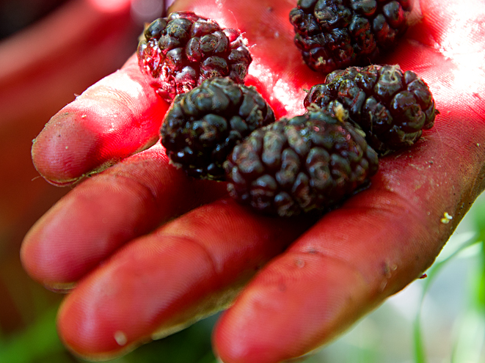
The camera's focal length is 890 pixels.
<question>Of point (282,301) and point (455,178), which sits deeper in the scene?</question>
<answer>Point (455,178)</answer>
<question>camera to the mulberry at (301,166) distance pls</question>
<answer>0.149 metres</answer>
<question>Please report the distance between the lens and point (183,266).</question>
<answer>0.135 metres</answer>
